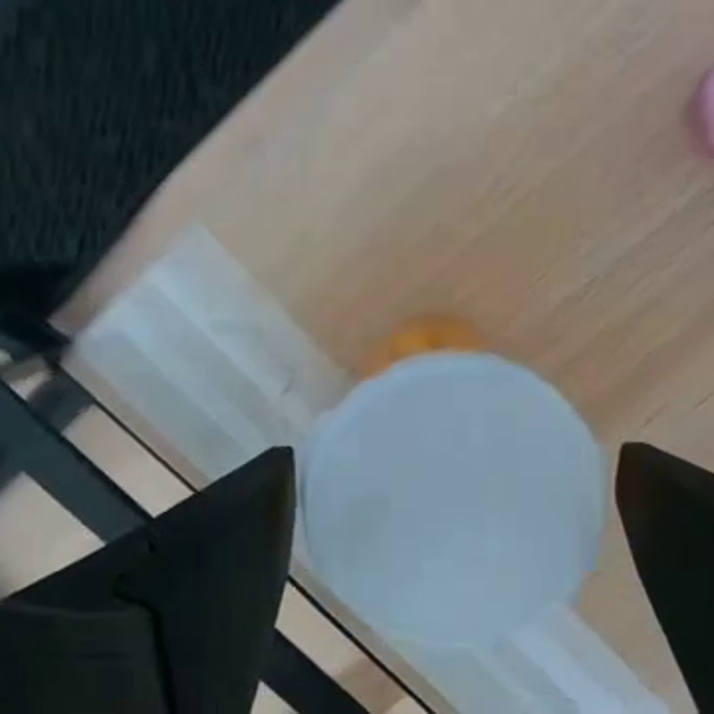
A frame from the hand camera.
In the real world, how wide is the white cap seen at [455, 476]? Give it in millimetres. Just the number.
41
